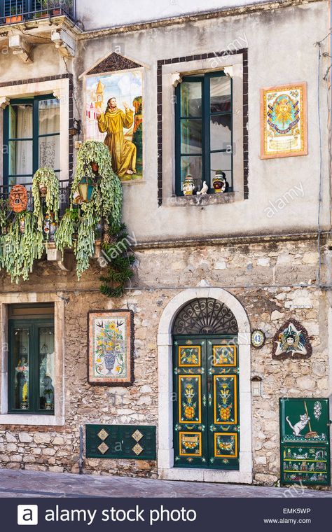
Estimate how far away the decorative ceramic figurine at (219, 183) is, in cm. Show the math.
Opposite edges: (219, 170), (220, 193)
Physical size: about 34.9 cm
Size in the image = sqrt((220 - 219)^2 + (193 - 170)^2) = 23 px
Focal length: about 850 px
Distance = focal length * physical size / size in the image = 850 * 34.9 / 23 = 1289.8 cm
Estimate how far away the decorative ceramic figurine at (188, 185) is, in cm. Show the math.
Opposite edges: (189, 174), (188, 196)
Physical size: about 33.9 cm
Size in the image = sqrt((189 - 188)^2 + (196 - 174)^2) = 22 px
Distance = focal length * physical size / size in the image = 850 * 33.9 / 22 = 1309.8 cm
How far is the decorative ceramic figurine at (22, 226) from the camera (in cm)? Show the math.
Opposite edges: (22, 217), (22, 233)
Physical size: about 25.1 cm
Size in the image = 233 - 217 = 16 px
Distance = focal length * physical size / size in the image = 850 * 25.1 / 16 = 1333.4 cm
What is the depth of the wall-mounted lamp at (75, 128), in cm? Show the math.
Opposite edges: (74, 118), (74, 136)
Physical size: about 29.2 cm
Size in the image = 136 - 118 = 18 px
Distance = focal length * physical size / size in the image = 850 * 29.2 / 18 = 1378.9 cm
